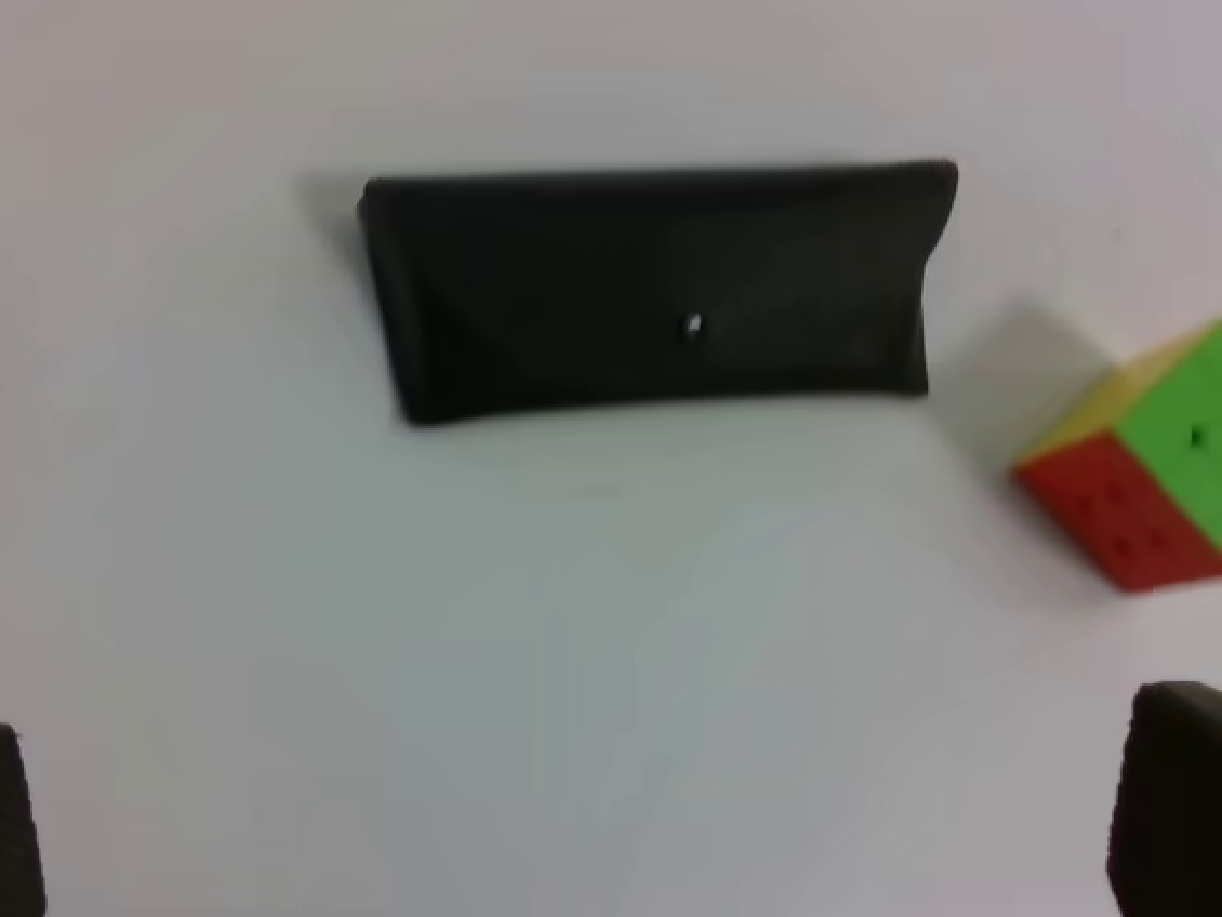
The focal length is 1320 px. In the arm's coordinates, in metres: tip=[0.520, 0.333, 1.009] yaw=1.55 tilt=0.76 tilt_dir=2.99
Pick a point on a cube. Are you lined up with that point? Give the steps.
Cube: at (1136, 472)
Going straight down, the gripper lands at: (441, 905)
Gap right in the image ~ 0.182 m
Gap up in the image ~ 0.105 m
Image right, in the arm's axes = (cos(yaw), sin(yaw)) = (cos(1.55), sin(1.55)) = (0.021, 1.000)
Image up, in the arm's axes = (-sin(yaw), cos(yaw)) = (-1.000, 0.021)
Move = gap right * image right + gap up * image up = 0.182 * (0.021, 1.000) + 0.105 * (-1.000, 0.021) = (-0.101, 0.184) m
New position = tip + move = (0.520, 0.333) + (-0.101, 0.184) = (0.419, 0.517) m
Distance to move = sqrt((-0.101)**2 + 0.184**2) = 0.210 m
Lined up (within 0.02 m)? 0.210 >= 0.02, so no
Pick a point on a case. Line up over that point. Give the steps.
Case: at (656, 286)
Going straight down, the gripper lands at: (441, 905)
Gap right in the image ~ 0.058 m
Gap up in the image ~ 0.163 m
Image right, in the arm's axes = (cos(yaw), sin(yaw)) = (cos(1.55), sin(1.55)) = (0.021, 1.000)
Image up, in the arm's axes = (-sin(yaw), cos(yaw)) = (-1.000, 0.021)
Move = gap right * image right + gap up * image up = 0.058 * (0.021, 1.000) + 0.163 * (-1.000, 0.021) = (-0.162, 0.061) m
New position = tip + move = (0.520, 0.333) + (-0.162, 0.061) = (0.358, 0.394) m
Distance to move = sqrt((-0.162)**2 + 0.061**2) = 0.173 m
Lined up before moving (within 0.02 m)? 0.173 >= 0.02, so no
